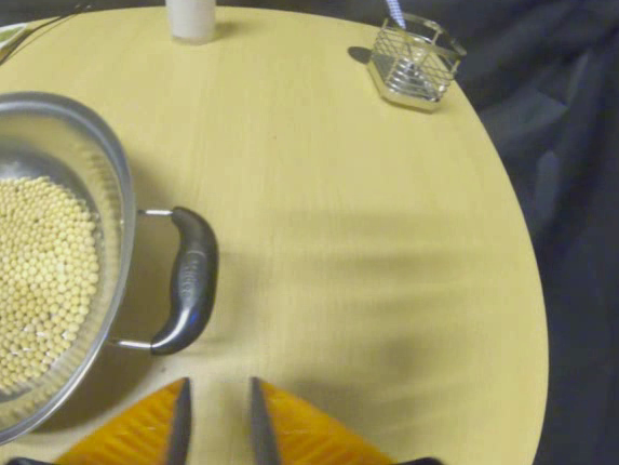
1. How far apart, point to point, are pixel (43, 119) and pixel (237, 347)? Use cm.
Straight line: 22.0 centimetres.
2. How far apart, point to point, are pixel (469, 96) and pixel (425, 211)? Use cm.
Straight line: 51.8 centimetres.
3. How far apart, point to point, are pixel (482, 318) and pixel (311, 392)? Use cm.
Straight line: 15.4 centimetres.
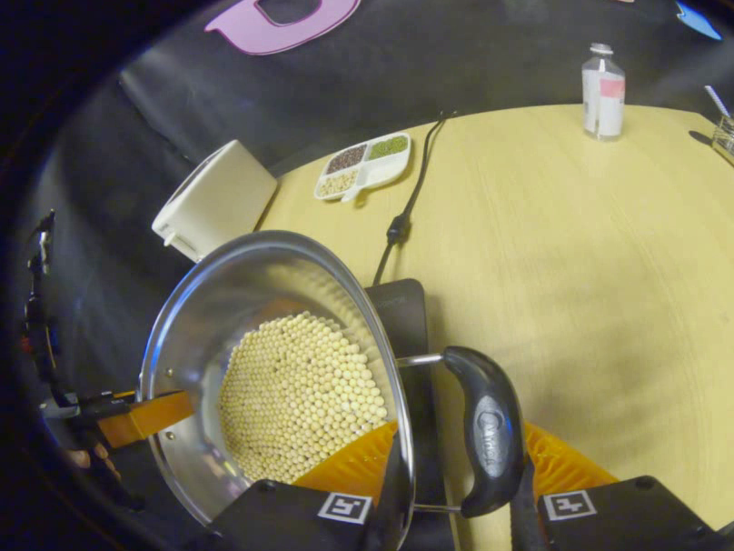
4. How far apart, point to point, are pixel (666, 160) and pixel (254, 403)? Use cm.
Straight line: 48.7 centimetres.
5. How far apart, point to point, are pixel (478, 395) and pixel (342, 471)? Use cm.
Straight line: 6.2 centimetres.
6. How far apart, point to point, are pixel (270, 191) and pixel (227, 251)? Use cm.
Straight line: 29.8 centimetres.
